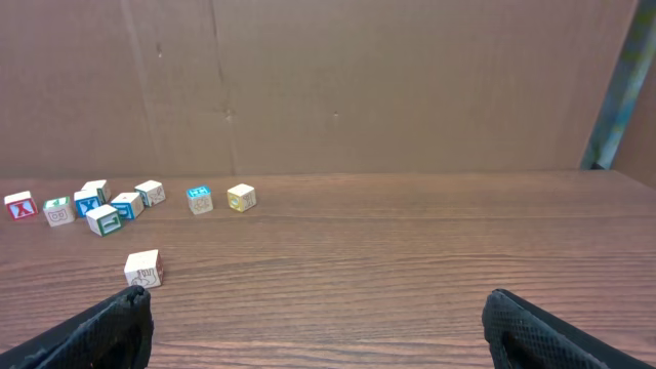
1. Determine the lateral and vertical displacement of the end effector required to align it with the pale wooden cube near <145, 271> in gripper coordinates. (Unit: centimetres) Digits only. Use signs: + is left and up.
+19.3, -16.0
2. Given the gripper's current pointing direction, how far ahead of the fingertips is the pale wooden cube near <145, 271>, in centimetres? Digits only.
20.8
